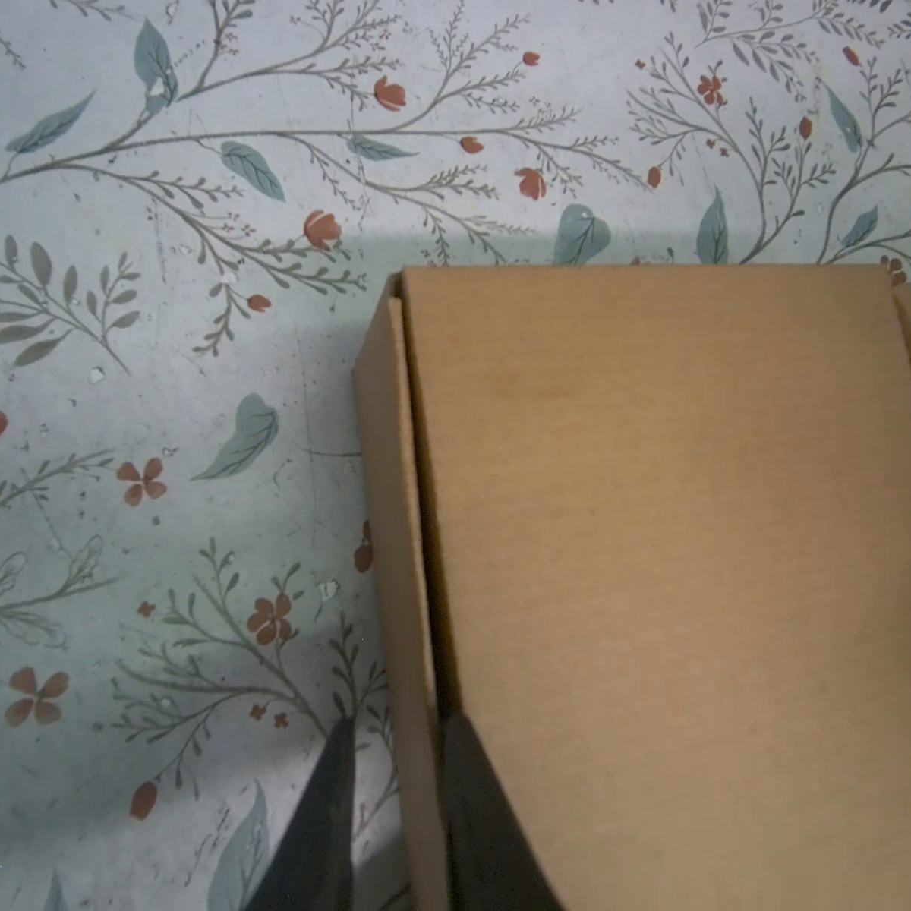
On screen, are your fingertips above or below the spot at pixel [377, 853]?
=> above
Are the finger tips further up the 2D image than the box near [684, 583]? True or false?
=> false
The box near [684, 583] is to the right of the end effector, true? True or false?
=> true
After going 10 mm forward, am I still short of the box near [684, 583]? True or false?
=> true
